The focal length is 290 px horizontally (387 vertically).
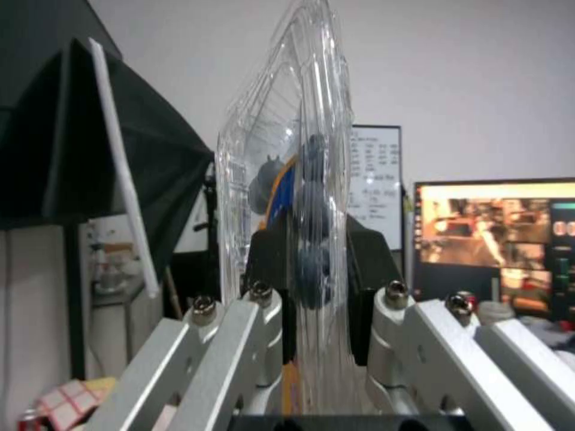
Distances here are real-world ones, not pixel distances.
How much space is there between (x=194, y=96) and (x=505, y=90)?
2766 millimetres

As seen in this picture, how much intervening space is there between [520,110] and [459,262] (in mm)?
2250

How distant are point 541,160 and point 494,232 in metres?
2.228

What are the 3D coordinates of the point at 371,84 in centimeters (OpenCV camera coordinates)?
(75.7, -89.2, 259.1)

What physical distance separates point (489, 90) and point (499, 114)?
181mm

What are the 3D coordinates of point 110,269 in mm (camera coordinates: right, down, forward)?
(-954, 210, 1564)

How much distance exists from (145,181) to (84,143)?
0.672ft

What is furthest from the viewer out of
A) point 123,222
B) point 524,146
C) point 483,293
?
point 524,146

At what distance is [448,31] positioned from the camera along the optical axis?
2619 millimetres

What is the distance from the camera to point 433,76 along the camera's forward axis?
2608mm

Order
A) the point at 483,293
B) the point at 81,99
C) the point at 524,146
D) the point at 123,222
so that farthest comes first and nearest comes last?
the point at 524,146
the point at 123,222
the point at 483,293
the point at 81,99

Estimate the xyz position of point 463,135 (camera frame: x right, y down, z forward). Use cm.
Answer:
(160.6, -55.7, 261.4)

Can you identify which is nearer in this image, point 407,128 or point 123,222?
point 123,222

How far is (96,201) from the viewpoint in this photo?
96.3 cm

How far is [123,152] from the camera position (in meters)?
0.976

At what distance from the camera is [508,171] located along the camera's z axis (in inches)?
102.69

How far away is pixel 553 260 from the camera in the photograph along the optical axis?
0.979m

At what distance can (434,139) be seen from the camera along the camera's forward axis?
8.597 ft

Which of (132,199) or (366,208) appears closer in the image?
(132,199)

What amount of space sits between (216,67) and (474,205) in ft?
6.825

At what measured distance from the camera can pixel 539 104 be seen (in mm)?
2602

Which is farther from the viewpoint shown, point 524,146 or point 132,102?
point 524,146

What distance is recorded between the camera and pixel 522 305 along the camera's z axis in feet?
3.340
